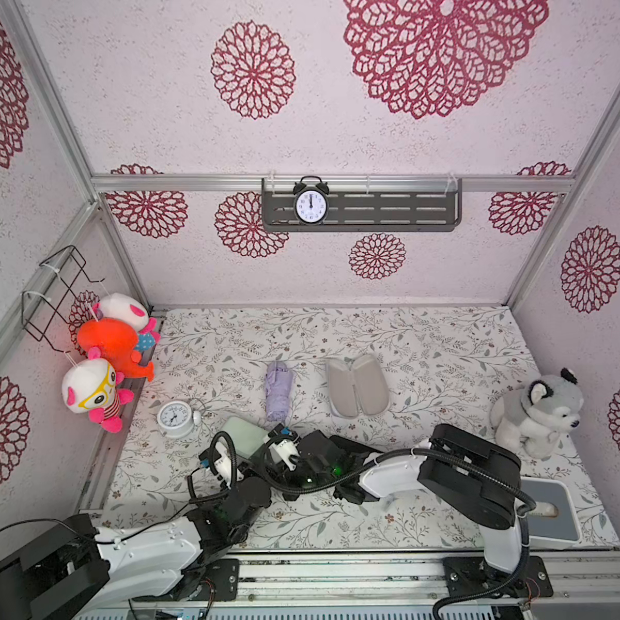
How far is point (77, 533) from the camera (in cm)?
46.5
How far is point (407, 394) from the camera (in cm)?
103.9
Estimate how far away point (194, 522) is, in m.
0.631
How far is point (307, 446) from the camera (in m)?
0.721
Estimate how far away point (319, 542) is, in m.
0.805
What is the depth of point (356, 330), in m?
1.185
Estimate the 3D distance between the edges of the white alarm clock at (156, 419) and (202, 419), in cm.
10.9
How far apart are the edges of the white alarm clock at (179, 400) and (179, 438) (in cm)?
9.3
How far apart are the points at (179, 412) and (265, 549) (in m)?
0.383
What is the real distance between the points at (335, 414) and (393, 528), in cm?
28.0
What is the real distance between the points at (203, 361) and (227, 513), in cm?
53.6
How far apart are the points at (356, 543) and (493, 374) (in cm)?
59.8
